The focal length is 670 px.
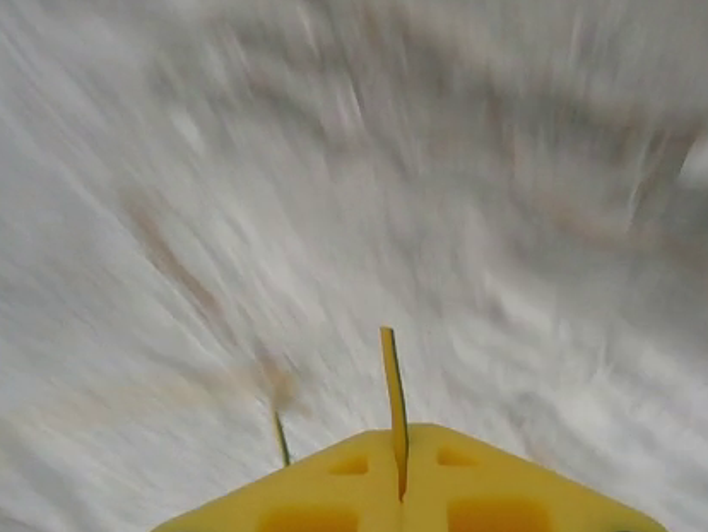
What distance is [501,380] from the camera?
0.728 feet

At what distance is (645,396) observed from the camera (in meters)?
0.206

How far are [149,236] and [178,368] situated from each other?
0.179 feet

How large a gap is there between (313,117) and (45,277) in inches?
5.29

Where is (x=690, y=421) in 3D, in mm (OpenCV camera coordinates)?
(103, 47, 201)

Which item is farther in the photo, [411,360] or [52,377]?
[52,377]

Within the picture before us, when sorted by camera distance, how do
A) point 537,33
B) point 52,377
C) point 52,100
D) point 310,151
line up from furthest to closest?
point 52,100 → point 52,377 → point 310,151 → point 537,33

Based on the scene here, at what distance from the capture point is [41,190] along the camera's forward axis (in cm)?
29.7

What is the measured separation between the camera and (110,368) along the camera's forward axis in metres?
0.273

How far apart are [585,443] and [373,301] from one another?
8.4 cm

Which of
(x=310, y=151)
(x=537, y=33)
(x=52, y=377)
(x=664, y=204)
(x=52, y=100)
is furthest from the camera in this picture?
(x=52, y=100)

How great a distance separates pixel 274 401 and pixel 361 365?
0.036m

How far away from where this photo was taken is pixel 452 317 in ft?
0.754

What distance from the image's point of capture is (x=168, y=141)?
278 mm

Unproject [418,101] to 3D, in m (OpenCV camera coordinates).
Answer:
(0.024, -0.061, 0.243)

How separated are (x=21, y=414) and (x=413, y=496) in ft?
0.843

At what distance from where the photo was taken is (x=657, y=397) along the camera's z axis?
0.673ft

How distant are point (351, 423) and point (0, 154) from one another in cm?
20.3

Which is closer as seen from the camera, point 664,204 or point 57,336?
point 664,204

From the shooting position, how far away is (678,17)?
21.5 centimetres

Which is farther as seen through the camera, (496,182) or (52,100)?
(52,100)

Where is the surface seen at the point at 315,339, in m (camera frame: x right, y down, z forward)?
(-0.014, 0.026, 0.246)

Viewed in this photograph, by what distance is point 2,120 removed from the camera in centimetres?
31.0
